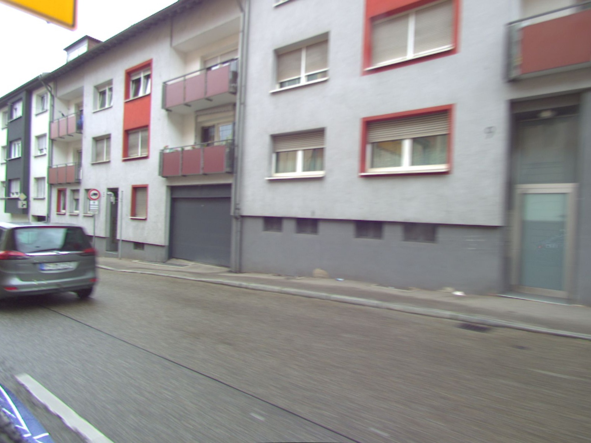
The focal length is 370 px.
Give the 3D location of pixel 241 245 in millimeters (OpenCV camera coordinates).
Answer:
(-1890, 823, 12844)

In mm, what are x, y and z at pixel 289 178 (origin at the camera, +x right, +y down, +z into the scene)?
(-204, -1341, 11705)

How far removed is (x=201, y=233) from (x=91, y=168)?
32.7 feet

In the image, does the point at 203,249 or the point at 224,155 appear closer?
the point at 224,155

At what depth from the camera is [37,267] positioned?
246 inches

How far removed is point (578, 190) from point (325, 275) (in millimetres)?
6230

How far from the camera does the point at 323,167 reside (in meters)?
10.7

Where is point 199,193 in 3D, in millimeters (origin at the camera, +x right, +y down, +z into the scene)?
(-3788, -1083, 14599)

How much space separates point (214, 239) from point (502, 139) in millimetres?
10279

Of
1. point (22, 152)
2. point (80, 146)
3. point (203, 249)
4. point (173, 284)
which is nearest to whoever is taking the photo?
point (173, 284)

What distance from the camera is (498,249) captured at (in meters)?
7.77

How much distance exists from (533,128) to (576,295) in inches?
140

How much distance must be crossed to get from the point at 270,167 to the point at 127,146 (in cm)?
993

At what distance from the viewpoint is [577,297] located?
24.0 feet

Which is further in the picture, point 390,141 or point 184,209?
point 184,209

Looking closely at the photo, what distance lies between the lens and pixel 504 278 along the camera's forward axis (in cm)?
772

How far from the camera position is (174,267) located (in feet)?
49.0

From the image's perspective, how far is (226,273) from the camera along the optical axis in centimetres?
1314

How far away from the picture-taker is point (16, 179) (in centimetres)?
2720

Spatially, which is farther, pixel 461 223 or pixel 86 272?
pixel 461 223

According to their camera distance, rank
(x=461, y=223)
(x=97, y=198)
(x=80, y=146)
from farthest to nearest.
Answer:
(x=80, y=146)
(x=97, y=198)
(x=461, y=223)

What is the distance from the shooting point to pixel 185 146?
1631 cm

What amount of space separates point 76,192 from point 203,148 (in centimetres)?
1087
